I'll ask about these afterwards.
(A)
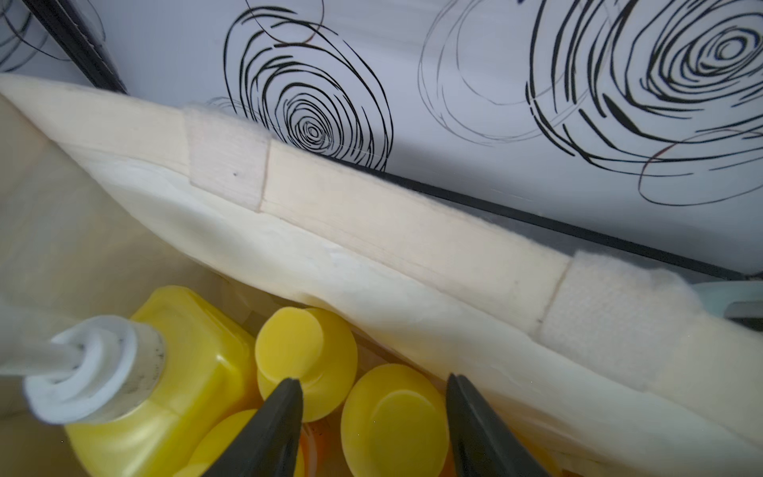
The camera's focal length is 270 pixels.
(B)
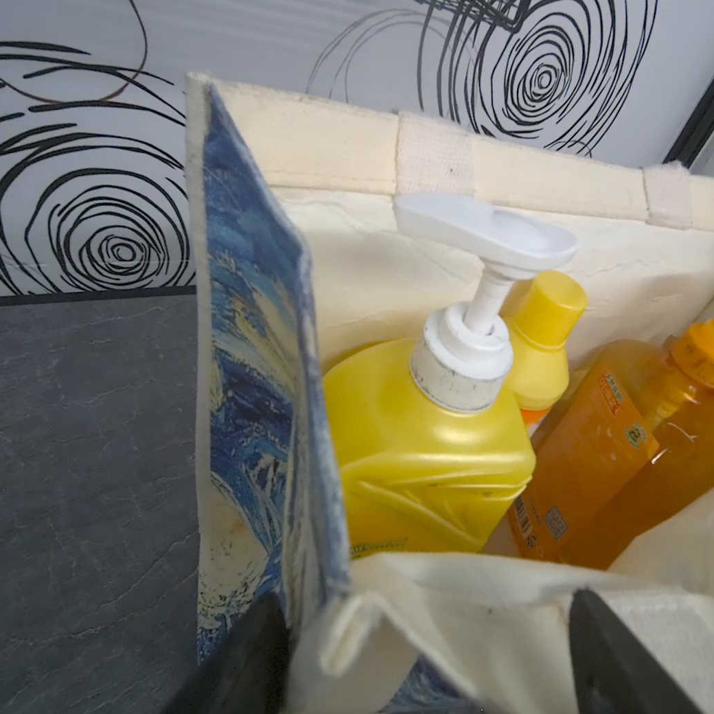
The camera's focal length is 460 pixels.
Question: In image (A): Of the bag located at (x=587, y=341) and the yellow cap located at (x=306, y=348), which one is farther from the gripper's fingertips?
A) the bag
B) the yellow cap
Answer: A)

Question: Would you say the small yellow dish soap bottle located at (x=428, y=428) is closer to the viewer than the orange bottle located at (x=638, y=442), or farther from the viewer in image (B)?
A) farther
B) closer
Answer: B)

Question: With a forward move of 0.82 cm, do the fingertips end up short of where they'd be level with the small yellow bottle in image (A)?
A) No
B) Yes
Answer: B)

